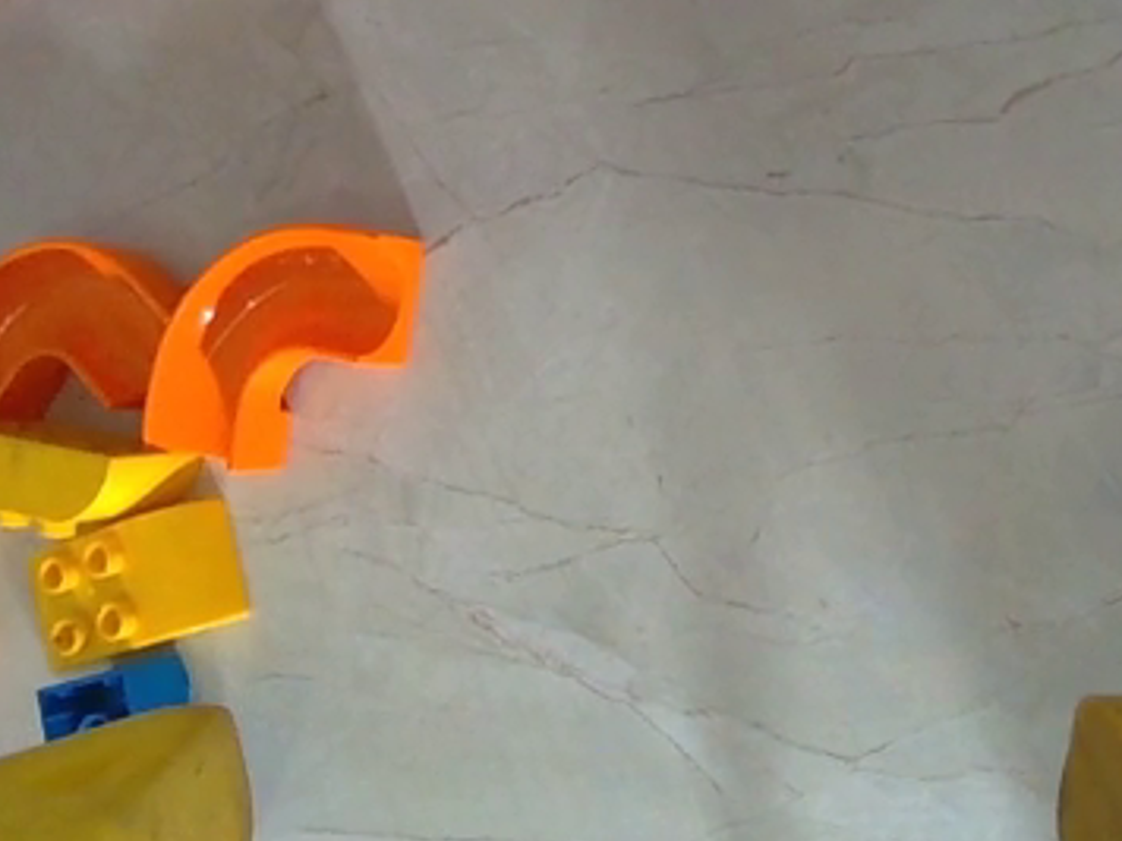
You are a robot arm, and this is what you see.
### With an aperture of 6 cm, is the gripper too narrow for the yellow lego near <152, 581>?
A: No B: Yes
A

### On screen, is the small glossy blue two-stud lego near <137, 685> positioned down or up compared with the orange arch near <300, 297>?
A: up B: down
B

### To reach the orange arch, which vertical direction in the picture must the yellow lego near <152, 581> travel?
A: down B: up
B

